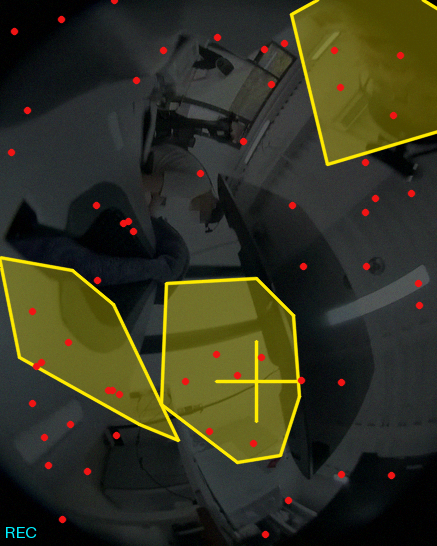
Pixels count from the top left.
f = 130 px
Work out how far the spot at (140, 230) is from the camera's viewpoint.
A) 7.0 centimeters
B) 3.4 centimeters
A) 7.0 centimeters
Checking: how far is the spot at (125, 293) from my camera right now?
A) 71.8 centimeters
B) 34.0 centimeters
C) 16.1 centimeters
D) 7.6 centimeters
D) 7.6 centimeters
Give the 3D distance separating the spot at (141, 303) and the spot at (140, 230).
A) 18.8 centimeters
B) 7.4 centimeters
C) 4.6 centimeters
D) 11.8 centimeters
C) 4.6 centimeters
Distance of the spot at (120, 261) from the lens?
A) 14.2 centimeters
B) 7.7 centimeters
B) 7.7 centimeters
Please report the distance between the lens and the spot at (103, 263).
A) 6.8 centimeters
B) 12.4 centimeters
A) 6.8 centimeters
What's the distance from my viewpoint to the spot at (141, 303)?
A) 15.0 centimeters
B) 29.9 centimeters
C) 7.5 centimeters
C) 7.5 centimeters
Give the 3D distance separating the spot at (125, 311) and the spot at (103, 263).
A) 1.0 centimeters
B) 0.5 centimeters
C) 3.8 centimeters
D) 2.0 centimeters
C) 3.8 centimeters
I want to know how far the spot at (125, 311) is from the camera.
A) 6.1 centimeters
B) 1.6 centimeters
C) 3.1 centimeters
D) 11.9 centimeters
A) 6.1 centimeters
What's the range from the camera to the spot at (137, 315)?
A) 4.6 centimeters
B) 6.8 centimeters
B) 6.8 centimeters
